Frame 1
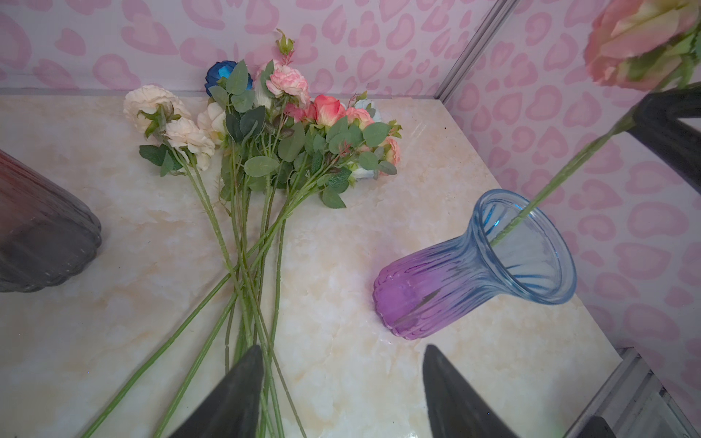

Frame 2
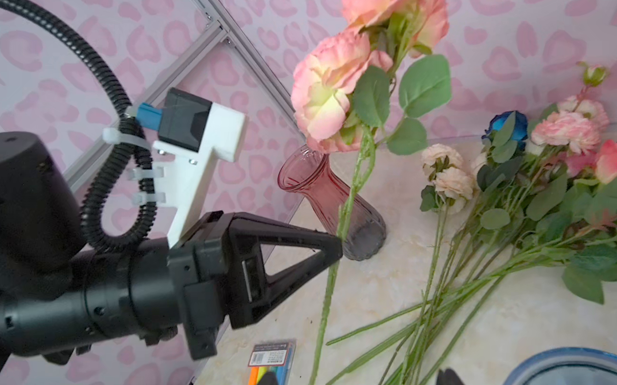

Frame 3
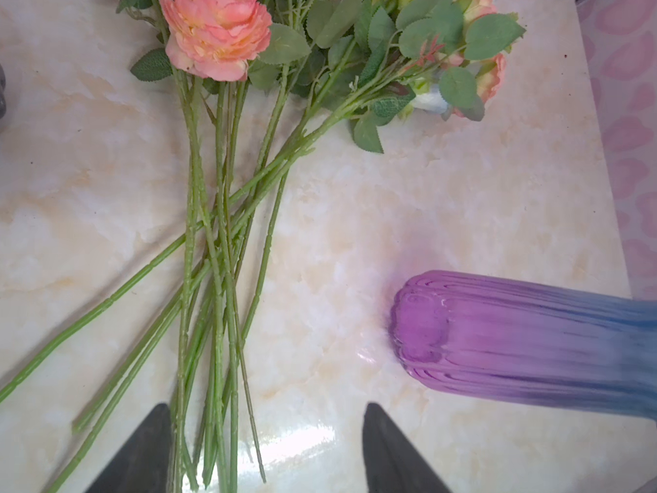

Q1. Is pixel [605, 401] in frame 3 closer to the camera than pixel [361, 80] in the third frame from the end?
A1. yes

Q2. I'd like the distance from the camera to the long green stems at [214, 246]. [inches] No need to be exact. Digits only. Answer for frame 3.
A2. 9

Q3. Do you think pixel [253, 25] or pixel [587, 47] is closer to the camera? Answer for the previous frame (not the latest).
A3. pixel [587, 47]

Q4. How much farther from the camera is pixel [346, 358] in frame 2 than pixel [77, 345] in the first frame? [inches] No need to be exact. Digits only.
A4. 10

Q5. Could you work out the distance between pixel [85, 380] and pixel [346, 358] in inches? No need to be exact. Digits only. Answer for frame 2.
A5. 21

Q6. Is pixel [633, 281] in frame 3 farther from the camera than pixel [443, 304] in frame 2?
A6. yes

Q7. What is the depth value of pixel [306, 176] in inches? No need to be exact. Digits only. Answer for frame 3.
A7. 13

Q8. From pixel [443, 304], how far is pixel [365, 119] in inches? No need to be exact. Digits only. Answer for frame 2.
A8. 14

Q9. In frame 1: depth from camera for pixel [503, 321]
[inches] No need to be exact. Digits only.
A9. 17

